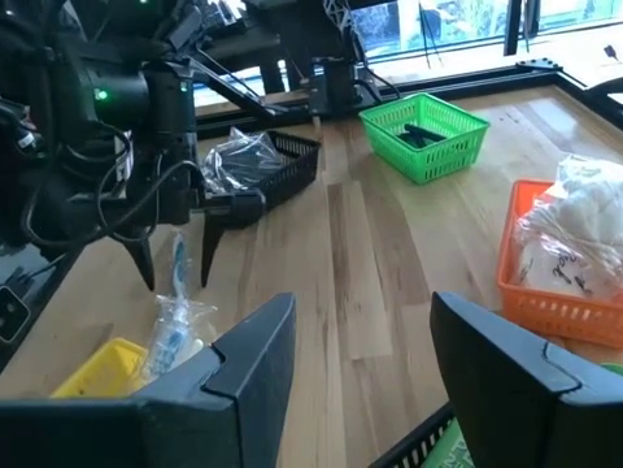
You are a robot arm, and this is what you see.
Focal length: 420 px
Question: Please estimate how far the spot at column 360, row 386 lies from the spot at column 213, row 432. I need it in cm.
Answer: 28.5

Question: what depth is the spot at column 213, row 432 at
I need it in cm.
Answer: 5.0

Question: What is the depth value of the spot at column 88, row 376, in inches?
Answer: 12.2

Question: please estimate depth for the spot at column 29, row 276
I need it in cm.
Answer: 46.1

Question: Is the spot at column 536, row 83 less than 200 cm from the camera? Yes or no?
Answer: yes

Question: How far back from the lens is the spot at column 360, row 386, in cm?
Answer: 31.6

